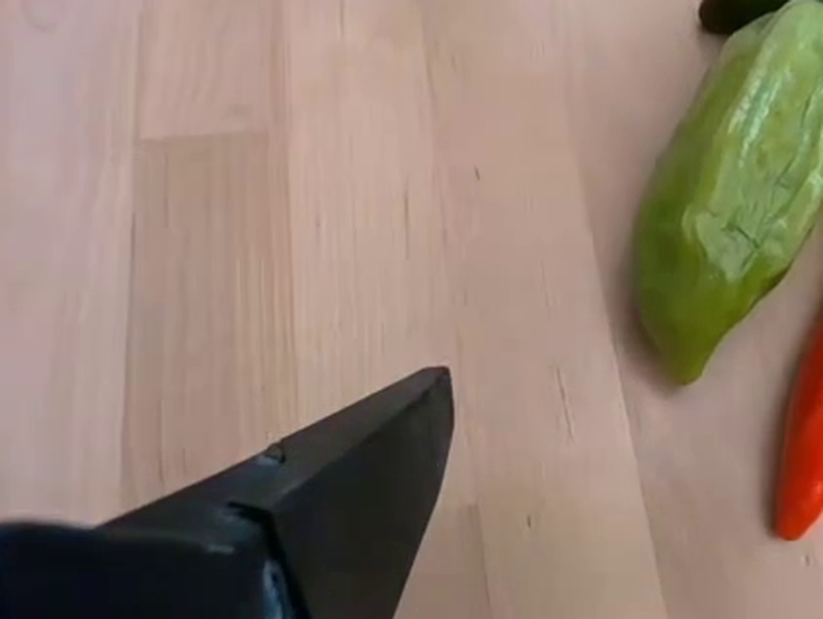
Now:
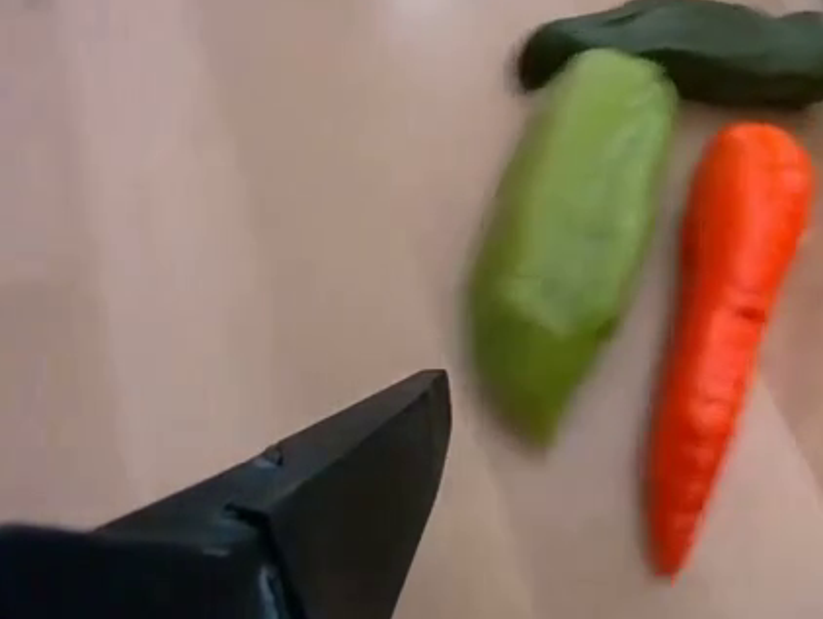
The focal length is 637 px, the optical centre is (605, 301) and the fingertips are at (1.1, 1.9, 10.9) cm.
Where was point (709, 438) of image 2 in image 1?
out of view
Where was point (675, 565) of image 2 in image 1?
[799, 531]
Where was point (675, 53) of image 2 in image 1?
out of view
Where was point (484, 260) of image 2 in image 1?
[657, 193]
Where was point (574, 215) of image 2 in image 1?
[763, 163]
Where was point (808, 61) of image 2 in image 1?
out of view
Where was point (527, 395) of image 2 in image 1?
[680, 330]
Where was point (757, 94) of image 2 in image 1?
out of view
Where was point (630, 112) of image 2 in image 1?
out of view
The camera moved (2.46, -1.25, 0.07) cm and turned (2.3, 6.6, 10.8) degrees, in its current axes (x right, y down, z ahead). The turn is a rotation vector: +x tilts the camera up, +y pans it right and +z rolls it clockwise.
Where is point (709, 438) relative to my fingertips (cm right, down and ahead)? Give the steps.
Match in image 1: out of view, so can't triangulate
Depth ≈ 18.2 cm
Right of the camera = (x - centre x) × depth / focal length = (709 - 605) × 18.2 / 637 = 3.0 cm
Down from the camera = (y - centre y) × depth / focal length = (438 - 301) × 18.2 / 637 = 3.9 cm
From the fingertips = (right, down, depth) - fingertips = (3.0, 3.9, 18.2) - (1.1, 1.9, 10.9) = (1.9, 2.0, 7.3) cm
Would closing now pinch that exact spot? no
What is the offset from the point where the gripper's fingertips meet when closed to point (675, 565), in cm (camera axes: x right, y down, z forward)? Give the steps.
Match in image 1: (799, 531)
Lens distortion: small
Without the rotation = (799, 531) rotated by (-2.3, -6.6, -10.8) degrees = (765, 519)
Shift in x = 765 - 675 = 90 px
Pixels from centre = 765 - 605 = 160 px
Depth = (focal length × move right - pixels from centre × move ahead) / shift = (637 × 2.46 - 160 × 0.07) / 90 = (1567.02 - 11.2) / 90 = 1555.82 / 90 = 17.3 cm
Right of the camera = (x - centre x) × depth / focal length = (675 - 605) × 17.3 / 637 = 1.9 cm
Down from the camera = (y - centre y) × depth / focal length = (565 - 301) × 17.3 / 637 = 7.2 cm
From the fingertips = (right, down, depth) - fingertips = (1.9, 7.2, 17.3) - (1.1, 1.9, 10.9) = (0.8, 5.3, 6.4) cm
Would closing now pinch that exact spot? no
